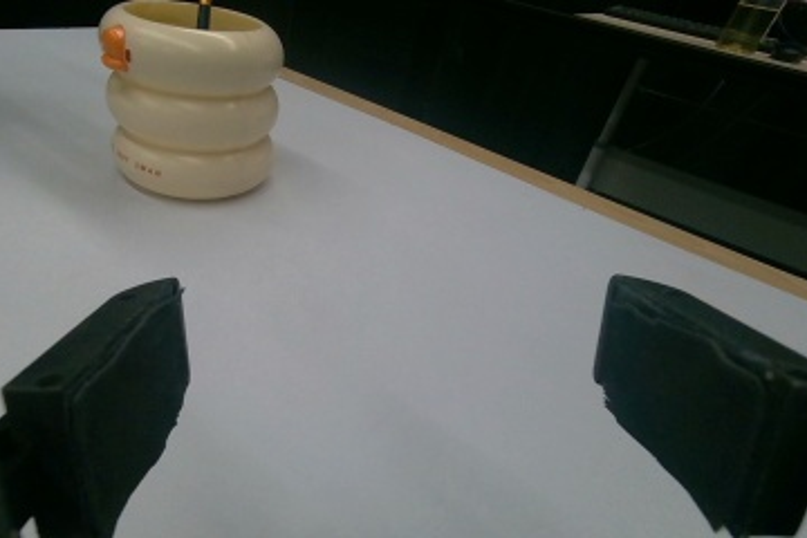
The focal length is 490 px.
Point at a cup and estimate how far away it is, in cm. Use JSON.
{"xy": [743, 39], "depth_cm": 101.4}
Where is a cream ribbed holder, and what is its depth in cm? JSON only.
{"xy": [189, 90], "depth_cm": 26.3}
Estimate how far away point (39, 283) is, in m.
0.22
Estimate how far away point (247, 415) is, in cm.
18.7
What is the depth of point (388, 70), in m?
1.58
